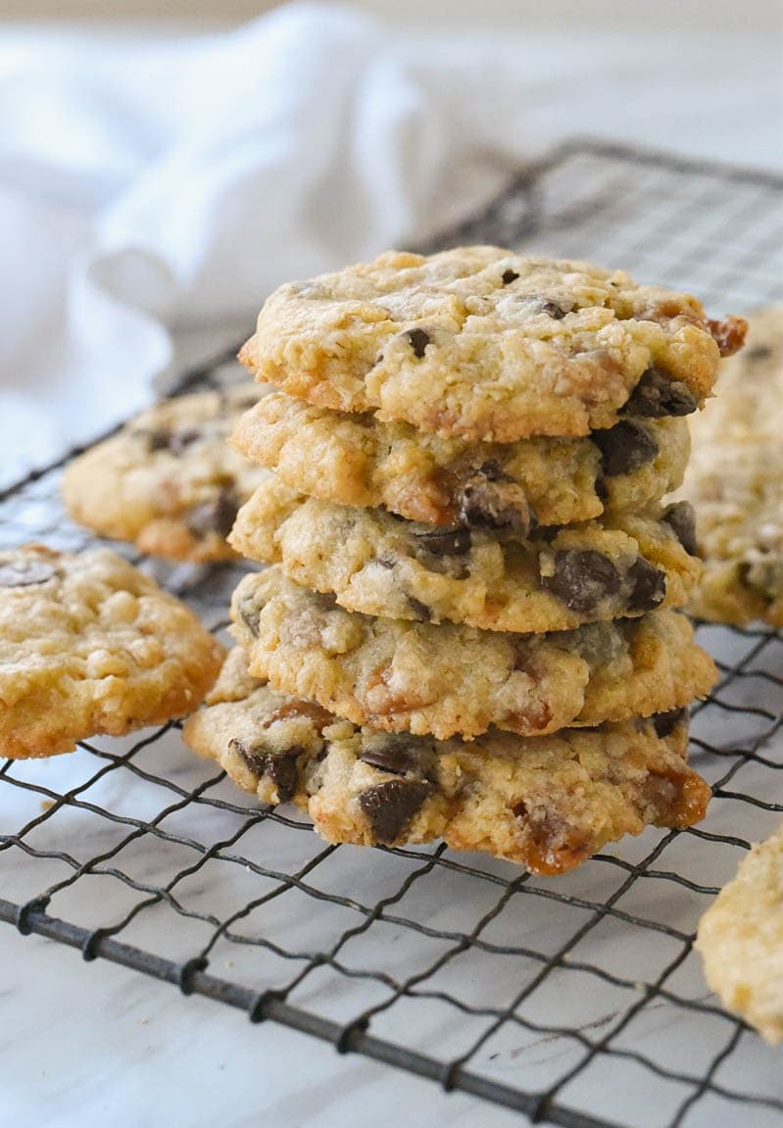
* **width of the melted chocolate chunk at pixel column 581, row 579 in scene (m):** 0.011
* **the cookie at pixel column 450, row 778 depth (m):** 0.336
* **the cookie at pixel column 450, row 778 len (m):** 0.080
